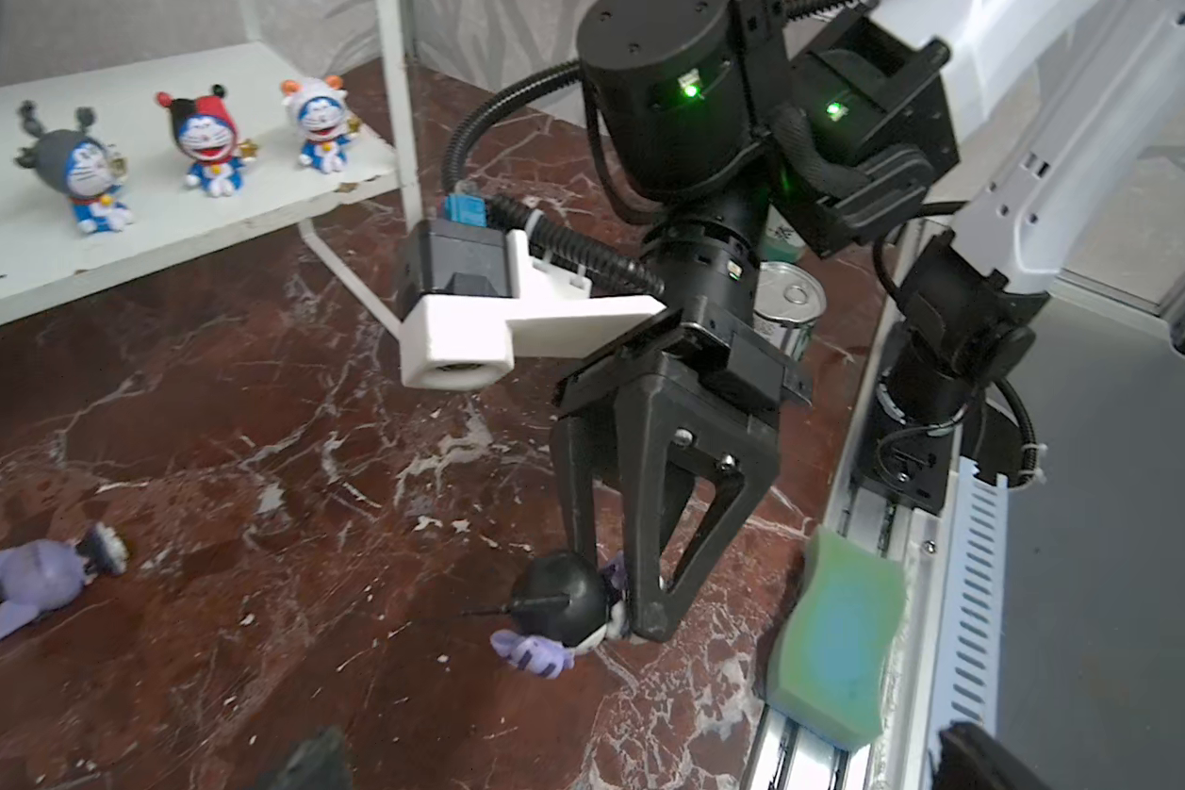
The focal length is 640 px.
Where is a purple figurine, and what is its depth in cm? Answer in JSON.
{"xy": [40, 574], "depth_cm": 33.8}
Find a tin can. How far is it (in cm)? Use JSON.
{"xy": [788, 299], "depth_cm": 53.1}
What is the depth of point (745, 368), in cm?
22.3
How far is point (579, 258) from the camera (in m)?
0.233
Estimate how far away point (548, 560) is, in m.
0.214
